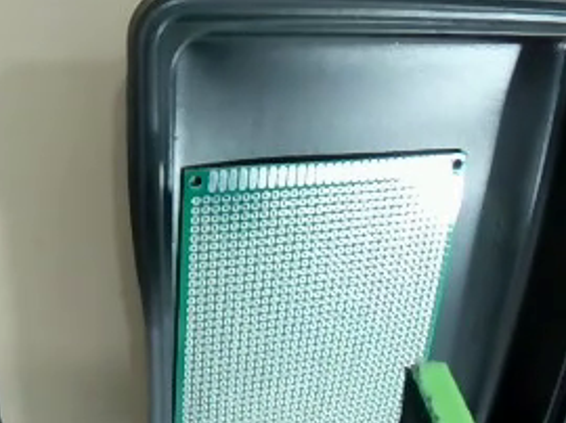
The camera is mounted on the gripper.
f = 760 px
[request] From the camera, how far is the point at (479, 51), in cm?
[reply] 19.4
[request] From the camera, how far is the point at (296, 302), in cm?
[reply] 20.4
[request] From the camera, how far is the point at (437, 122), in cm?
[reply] 19.8
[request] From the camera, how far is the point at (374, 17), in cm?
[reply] 14.3
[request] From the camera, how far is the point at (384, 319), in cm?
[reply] 21.9
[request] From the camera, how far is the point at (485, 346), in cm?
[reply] 24.0
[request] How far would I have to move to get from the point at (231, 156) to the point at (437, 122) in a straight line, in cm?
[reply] 5.8
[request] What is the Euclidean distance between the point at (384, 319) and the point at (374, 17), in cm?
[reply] 10.4
